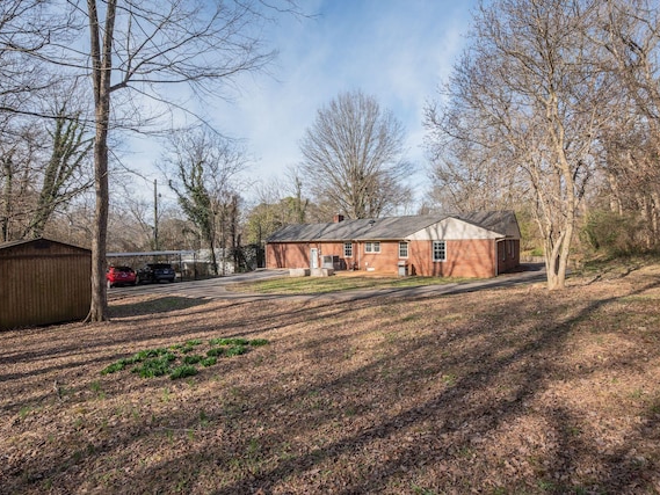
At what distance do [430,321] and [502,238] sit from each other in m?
14.5

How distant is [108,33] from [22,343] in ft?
24.6

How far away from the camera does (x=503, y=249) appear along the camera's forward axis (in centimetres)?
2434

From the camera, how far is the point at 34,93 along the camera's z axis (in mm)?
6852

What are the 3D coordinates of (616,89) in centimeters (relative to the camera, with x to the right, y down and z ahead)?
(890, -490, 1244)

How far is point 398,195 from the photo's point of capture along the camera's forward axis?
3979cm

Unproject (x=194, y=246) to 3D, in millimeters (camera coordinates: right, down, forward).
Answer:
(-13580, -109, 40920)

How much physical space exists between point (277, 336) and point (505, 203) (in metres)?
11.4

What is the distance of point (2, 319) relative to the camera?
1159 cm

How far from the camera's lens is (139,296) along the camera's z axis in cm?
1927

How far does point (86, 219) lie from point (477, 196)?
61.8ft

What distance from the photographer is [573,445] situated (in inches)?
145

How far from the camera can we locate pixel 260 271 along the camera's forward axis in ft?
108

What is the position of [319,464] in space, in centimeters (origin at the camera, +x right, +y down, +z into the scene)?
(-9, 195, 365)

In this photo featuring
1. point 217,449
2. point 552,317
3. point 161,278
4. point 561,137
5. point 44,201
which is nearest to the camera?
point 217,449

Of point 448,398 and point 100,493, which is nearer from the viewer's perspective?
point 100,493

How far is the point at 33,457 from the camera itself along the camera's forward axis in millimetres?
4083

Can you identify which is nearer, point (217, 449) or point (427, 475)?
point (427, 475)

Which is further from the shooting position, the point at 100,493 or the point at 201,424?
the point at 201,424

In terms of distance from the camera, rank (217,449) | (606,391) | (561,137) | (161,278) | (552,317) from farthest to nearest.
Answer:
(161,278) > (561,137) > (552,317) > (606,391) > (217,449)

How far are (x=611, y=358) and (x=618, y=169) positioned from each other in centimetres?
1131

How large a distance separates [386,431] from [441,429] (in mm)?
562

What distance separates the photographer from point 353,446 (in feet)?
12.9
